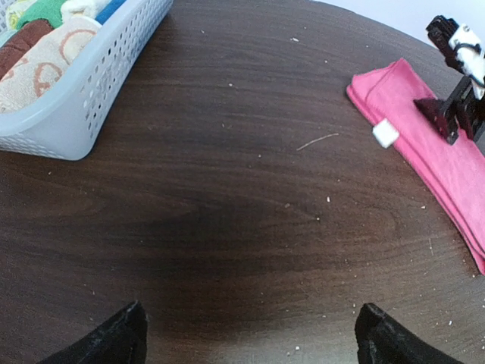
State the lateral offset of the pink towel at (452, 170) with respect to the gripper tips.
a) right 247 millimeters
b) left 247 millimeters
a)
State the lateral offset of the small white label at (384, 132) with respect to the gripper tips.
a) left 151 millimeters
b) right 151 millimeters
b)
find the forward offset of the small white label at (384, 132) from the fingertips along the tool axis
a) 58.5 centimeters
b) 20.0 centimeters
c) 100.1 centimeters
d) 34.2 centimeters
b)
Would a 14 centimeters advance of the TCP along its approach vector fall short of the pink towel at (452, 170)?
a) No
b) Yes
b)
